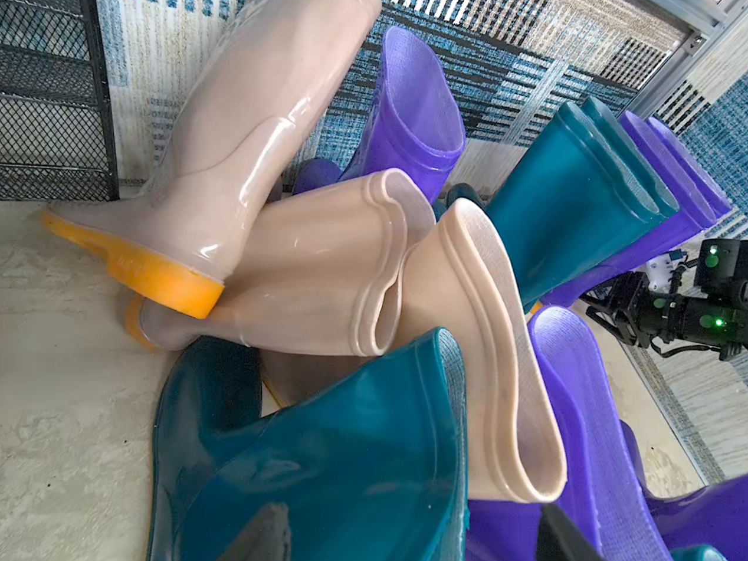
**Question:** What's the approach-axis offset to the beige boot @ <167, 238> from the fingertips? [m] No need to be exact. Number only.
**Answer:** 0.20

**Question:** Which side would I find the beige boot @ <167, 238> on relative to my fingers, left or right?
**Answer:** left

